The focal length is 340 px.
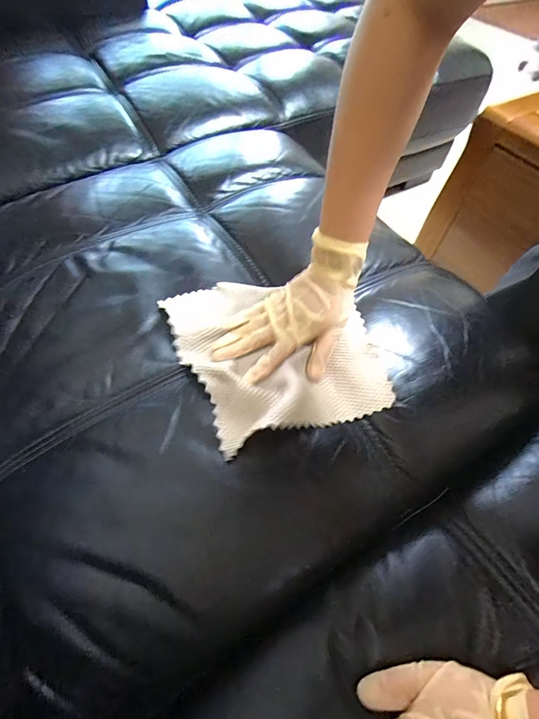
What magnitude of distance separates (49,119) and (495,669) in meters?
1.080

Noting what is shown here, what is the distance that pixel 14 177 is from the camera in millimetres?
653

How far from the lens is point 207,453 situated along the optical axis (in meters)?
0.348

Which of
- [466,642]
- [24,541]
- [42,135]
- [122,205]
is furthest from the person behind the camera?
[42,135]

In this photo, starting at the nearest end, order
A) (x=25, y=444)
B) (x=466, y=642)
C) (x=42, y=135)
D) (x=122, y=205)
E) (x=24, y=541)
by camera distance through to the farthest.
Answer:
(x=466, y=642) < (x=24, y=541) < (x=25, y=444) < (x=122, y=205) < (x=42, y=135)

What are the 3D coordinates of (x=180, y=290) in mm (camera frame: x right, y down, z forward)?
(-113, -88, 438)

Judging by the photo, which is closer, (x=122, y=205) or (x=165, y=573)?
(x=165, y=573)

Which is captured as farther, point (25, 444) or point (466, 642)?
point (25, 444)

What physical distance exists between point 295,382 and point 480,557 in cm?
24.3

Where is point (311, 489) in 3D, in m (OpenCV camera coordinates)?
(0.045, 0.140, 0.369)

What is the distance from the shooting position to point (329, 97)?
2.728ft

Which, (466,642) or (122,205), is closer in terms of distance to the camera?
(466,642)

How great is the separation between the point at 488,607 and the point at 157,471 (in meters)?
0.323

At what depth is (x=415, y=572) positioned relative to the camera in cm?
33.3

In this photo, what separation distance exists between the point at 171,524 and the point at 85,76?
3.547ft

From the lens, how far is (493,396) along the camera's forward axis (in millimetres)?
459

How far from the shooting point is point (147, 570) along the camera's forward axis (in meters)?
0.308

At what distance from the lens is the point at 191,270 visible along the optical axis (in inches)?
18.13

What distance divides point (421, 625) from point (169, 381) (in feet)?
1.098

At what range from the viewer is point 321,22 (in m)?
1.141

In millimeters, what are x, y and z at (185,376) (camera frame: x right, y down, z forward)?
(-96, 19, 392)

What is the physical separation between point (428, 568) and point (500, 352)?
320mm

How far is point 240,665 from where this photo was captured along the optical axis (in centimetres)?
29.3
